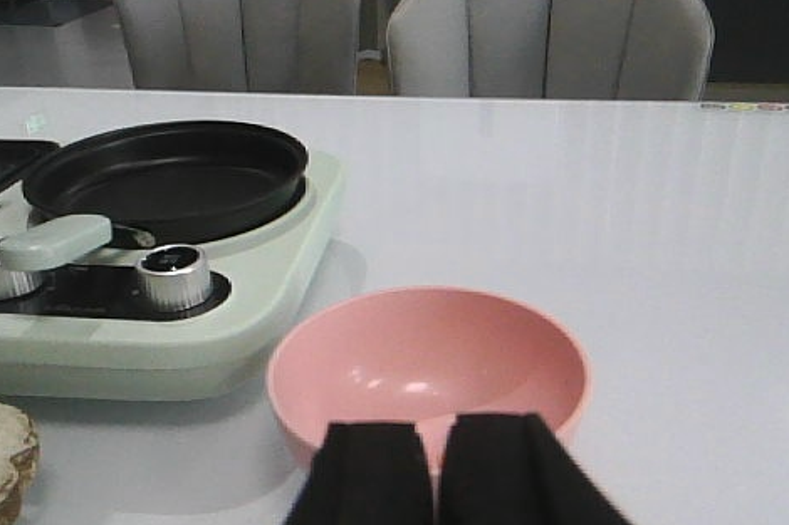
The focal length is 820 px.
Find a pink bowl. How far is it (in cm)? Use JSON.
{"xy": [422, 356], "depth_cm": 39.7}
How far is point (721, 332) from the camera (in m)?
0.468
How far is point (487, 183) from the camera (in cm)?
67.1
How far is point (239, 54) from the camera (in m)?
1.769
